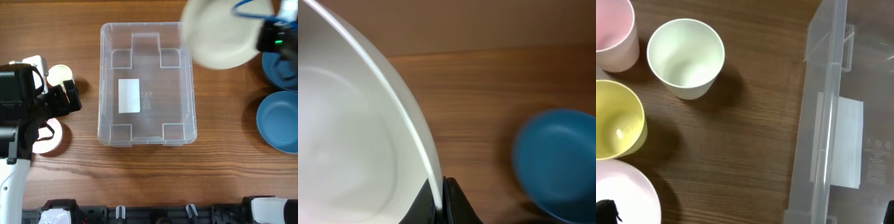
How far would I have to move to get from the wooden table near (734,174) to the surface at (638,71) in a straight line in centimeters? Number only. 17.9
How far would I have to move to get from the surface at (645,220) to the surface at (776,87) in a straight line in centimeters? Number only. 23.3
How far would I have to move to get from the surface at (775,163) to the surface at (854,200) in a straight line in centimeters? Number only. 11.9
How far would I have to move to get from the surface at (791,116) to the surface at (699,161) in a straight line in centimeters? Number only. 13.5
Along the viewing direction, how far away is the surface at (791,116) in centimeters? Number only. 37.8
